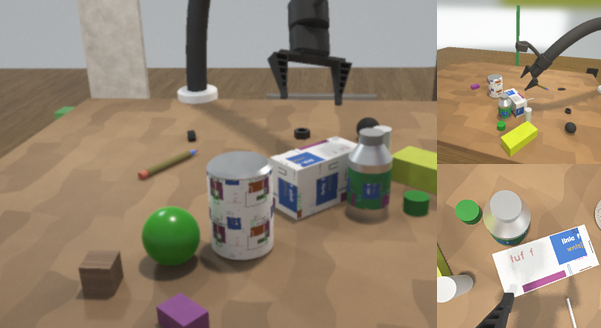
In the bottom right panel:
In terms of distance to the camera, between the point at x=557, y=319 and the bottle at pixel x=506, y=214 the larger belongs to the point at x=557, y=319.
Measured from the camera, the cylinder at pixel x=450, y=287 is 198 mm away.
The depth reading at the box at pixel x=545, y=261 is 209 mm.
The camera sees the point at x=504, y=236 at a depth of 206 mm.
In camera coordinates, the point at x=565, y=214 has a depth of 292 mm.
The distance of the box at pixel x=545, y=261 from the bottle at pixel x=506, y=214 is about 72 mm.
